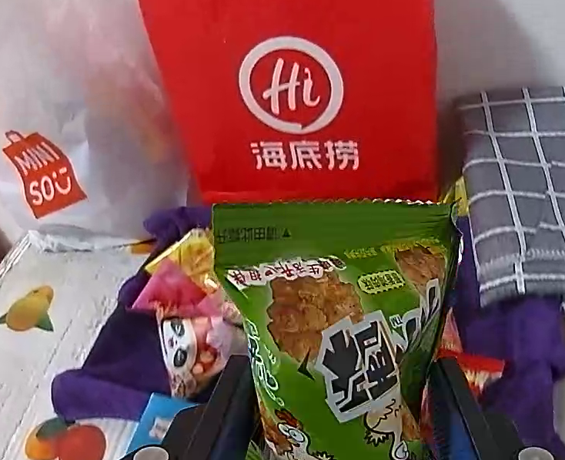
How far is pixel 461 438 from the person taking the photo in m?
0.081

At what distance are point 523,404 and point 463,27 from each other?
0.334 metres

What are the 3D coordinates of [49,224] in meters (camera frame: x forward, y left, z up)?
(0.474, 0.255, 0.008)

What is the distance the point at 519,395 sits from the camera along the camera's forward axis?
260 mm

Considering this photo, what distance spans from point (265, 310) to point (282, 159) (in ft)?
1.088

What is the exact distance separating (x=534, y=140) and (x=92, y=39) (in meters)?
0.417

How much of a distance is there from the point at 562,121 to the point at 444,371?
389 mm

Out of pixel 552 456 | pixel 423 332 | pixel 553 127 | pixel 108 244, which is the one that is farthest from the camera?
pixel 108 244

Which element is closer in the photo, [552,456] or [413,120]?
[552,456]

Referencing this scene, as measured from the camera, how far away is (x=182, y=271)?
1.234 ft

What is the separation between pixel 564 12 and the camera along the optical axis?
0.353m

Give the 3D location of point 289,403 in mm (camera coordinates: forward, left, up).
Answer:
(82, -1, -31)

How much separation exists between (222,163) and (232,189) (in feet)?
0.095

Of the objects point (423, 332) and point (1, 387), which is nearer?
point (423, 332)

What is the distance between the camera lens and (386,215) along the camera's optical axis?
0.100 m

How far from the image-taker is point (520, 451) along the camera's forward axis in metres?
0.070

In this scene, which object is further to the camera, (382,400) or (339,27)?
(339,27)

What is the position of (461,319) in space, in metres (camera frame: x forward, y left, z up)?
(0.339, -0.135, -0.068)

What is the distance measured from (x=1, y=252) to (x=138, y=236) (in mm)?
546

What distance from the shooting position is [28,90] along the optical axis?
0.361 metres

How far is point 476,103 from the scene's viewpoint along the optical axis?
1.393 ft

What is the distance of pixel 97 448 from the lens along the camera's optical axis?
12.40 inches

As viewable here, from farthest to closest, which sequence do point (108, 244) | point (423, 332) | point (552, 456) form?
point (108, 244) > point (423, 332) > point (552, 456)
